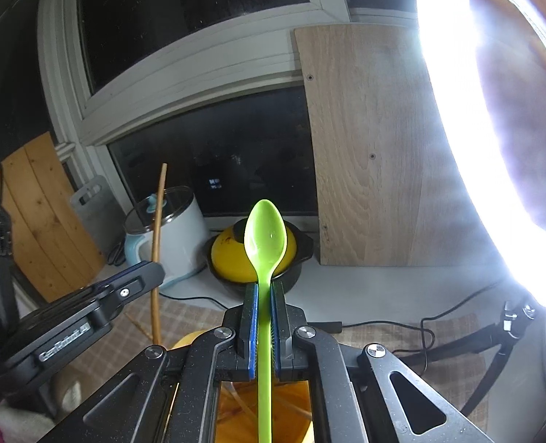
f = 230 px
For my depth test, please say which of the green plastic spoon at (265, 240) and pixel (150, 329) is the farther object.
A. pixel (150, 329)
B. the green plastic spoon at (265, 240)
A. pixel (150, 329)

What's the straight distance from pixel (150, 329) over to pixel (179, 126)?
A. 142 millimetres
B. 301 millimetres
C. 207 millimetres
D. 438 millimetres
D. 438 millimetres

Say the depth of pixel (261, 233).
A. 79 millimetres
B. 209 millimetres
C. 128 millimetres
C. 128 millimetres

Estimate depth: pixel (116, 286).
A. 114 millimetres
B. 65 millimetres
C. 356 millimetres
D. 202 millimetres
A. 114 millimetres

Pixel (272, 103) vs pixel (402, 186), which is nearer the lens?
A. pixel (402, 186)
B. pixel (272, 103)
A. pixel (402, 186)

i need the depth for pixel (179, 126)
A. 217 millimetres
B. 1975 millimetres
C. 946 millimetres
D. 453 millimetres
D. 453 millimetres

